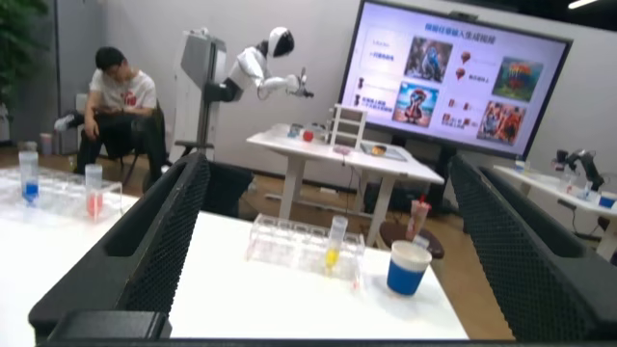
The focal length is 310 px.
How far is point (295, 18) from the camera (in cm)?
319.3
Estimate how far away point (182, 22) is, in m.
3.281
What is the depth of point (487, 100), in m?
2.941
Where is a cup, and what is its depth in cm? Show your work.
Location: (410, 256)
Endpoints: (393, 290), (415, 245)
Span in pixels = √((415 − 393)² + (290 − 245)²) = 50 px
Real span ≈ 10.2 cm
Distance from the camera = focal length × real span / span in pixels = 310 × 10.2 / 50 = 63.2 cm
